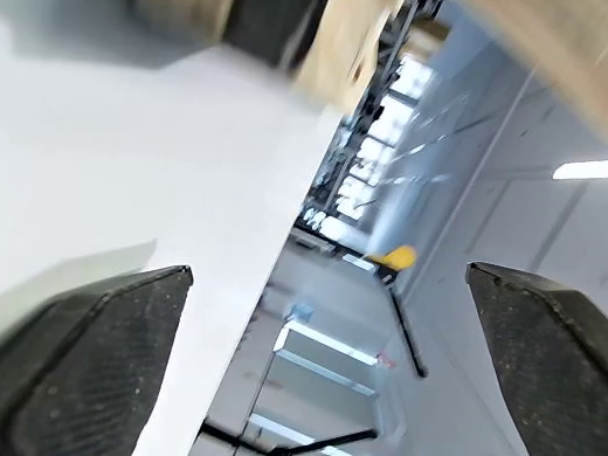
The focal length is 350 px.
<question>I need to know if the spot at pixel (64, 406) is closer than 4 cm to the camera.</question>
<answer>no</answer>
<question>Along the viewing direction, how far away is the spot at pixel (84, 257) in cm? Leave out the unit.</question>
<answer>7.9</answer>
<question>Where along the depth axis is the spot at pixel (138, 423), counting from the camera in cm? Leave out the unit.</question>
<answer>8.8</answer>
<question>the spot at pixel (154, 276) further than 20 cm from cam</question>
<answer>no</answer>
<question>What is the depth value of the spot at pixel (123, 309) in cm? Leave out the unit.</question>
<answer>7.1</answer>
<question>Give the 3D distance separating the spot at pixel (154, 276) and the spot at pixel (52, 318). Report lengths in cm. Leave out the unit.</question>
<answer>2.5</answer>
